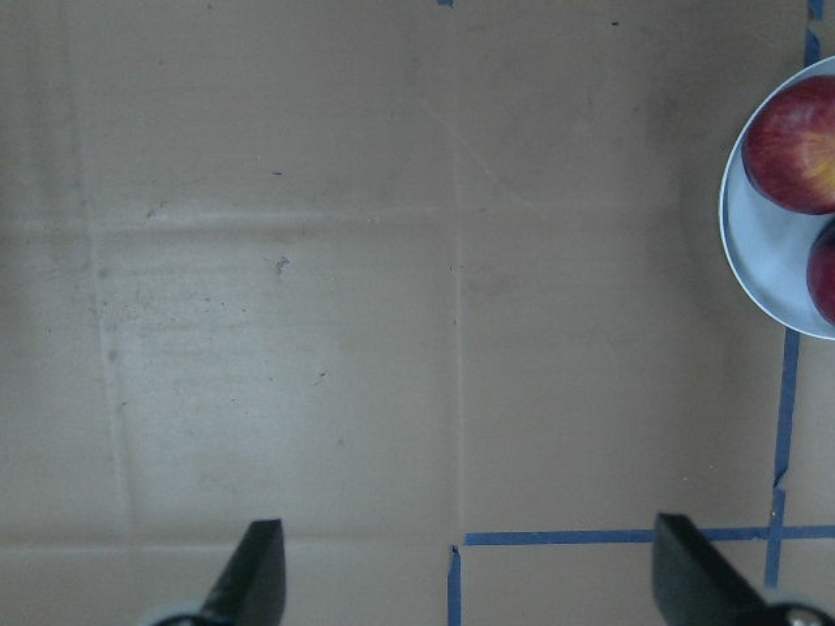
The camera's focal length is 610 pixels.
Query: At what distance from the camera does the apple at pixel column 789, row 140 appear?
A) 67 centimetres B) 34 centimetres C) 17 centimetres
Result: B)
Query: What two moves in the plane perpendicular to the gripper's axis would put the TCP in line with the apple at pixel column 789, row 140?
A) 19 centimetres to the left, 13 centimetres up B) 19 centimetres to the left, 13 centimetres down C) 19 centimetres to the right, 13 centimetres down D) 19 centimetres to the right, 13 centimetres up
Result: D)
